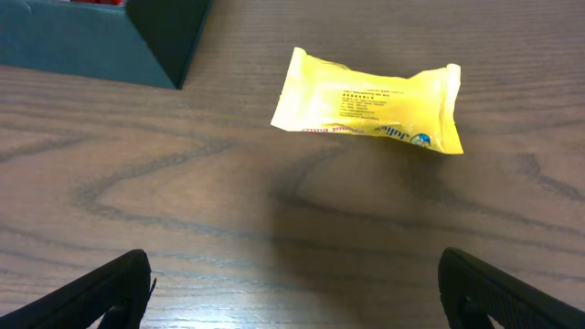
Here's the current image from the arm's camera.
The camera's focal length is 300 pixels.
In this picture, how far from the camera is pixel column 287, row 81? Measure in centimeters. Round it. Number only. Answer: 22
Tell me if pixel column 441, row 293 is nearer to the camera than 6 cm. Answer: No.
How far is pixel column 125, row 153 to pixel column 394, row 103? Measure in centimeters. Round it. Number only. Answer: 19
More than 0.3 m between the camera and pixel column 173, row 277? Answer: No.
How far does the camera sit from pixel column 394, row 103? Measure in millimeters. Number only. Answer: 194
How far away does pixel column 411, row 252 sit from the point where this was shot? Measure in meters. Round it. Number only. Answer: 0.19
